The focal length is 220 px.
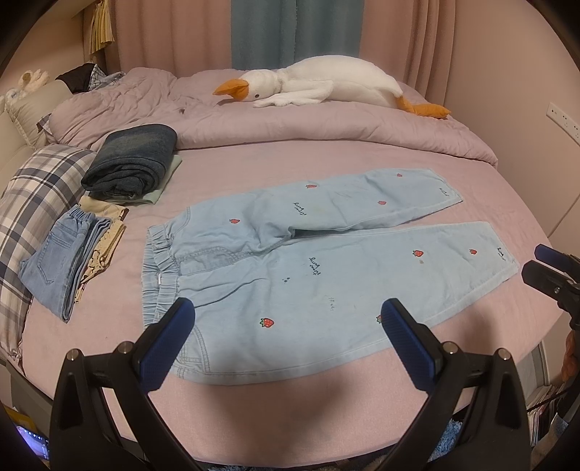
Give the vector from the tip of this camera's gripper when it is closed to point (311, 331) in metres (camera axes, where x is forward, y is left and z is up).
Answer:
(0.115, -0.025, -0.074)

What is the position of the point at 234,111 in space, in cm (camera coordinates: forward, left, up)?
(54.8, 15.8, 35.9)

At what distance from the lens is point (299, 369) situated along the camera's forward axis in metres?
0.216

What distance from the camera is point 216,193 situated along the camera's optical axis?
41.7 centimetres

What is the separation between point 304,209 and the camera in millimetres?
334

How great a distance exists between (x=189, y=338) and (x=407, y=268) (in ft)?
1.027

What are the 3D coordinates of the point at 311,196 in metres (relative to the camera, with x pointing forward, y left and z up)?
(0.369, -0.036, 0.070)

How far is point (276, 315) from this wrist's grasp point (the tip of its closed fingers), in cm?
14.1

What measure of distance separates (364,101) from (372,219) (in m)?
0.542

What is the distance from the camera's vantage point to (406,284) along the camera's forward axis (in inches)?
11.17

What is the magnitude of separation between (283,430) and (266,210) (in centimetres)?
29.3

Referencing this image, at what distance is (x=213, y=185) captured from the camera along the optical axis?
0.434m

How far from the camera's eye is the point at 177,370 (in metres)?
0.202

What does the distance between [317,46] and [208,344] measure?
1.354 meters

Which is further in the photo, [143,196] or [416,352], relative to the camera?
[143,196]

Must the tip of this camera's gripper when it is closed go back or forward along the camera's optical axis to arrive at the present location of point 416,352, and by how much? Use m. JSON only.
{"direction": "back", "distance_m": 0.061}

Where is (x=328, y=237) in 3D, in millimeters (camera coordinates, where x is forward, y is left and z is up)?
(335, -58, 2)

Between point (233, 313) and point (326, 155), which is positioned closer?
point (233, 313)

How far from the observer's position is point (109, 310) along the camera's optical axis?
241mm

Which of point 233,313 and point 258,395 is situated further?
point 233,313

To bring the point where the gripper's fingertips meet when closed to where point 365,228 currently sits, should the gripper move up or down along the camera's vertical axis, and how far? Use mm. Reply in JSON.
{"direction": "up", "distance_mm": 51}

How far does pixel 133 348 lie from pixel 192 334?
0.634 ft

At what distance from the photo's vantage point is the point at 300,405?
0.616 feet

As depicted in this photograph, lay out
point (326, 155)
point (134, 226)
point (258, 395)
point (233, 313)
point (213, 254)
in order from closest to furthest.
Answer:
point (258, 395)
point (233, 313)
point (213, 254)
point (134, 226)
point (326, 155)

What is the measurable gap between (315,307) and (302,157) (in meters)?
0.367

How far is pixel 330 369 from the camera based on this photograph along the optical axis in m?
0.215

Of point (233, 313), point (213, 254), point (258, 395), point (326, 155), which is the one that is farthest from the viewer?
point (326, 155)
